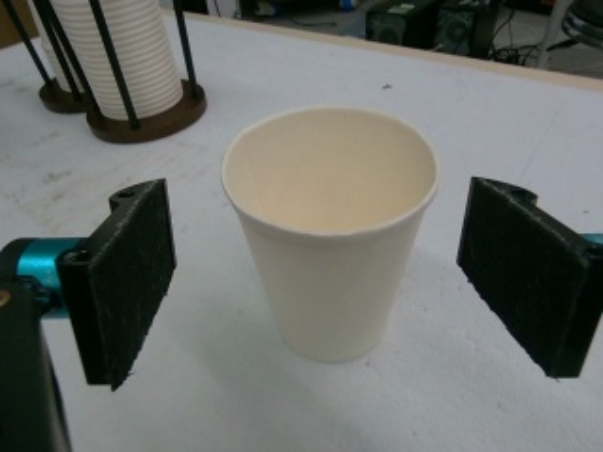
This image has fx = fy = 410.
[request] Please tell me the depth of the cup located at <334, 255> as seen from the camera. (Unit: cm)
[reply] 12.1 cm
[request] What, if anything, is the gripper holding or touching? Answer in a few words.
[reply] Nothing; its jaws are open
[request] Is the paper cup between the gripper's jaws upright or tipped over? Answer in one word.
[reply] Upright
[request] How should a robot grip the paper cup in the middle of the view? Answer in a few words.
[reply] Gently, without crushing its sides
